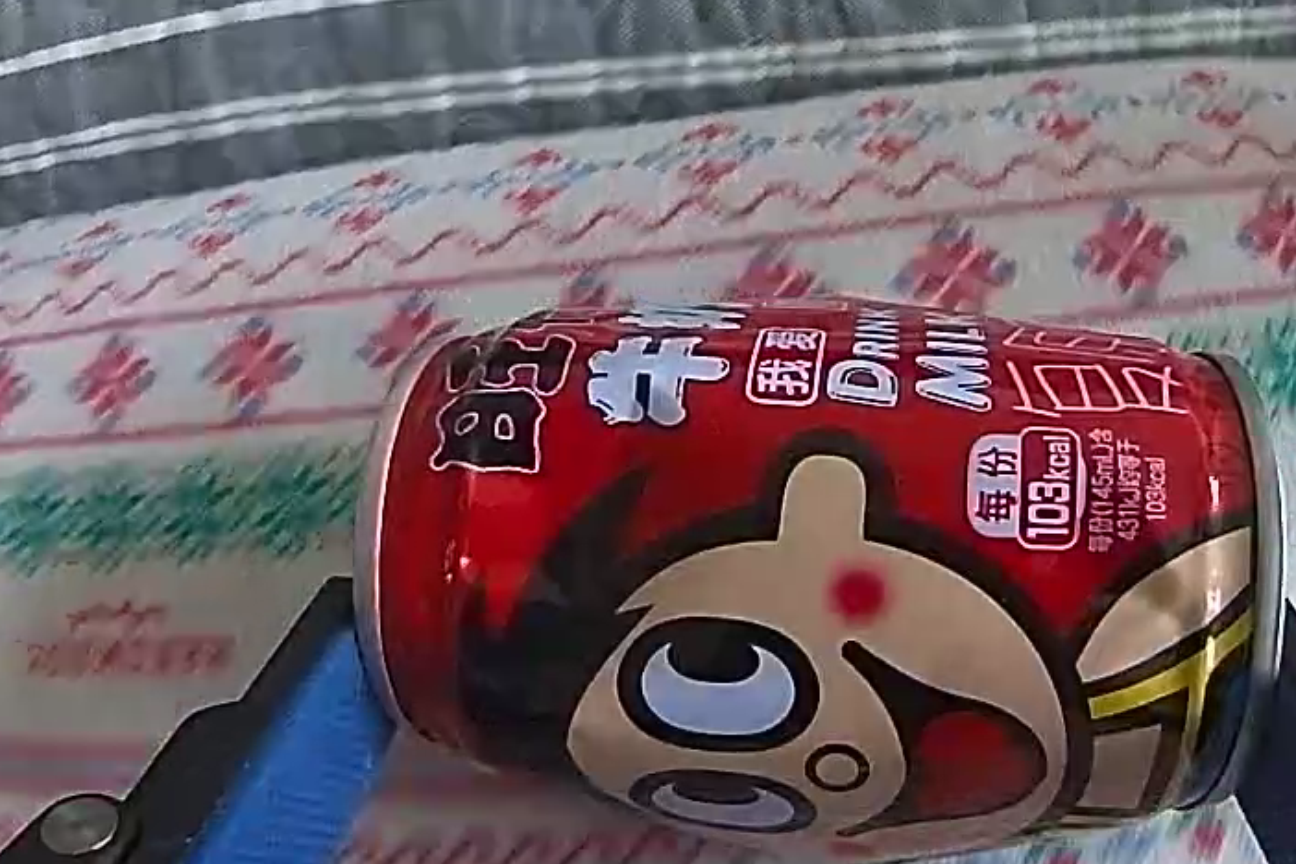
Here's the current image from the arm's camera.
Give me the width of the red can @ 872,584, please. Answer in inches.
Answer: 2.0 inches
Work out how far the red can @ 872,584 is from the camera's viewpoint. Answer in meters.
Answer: 0.092 meters
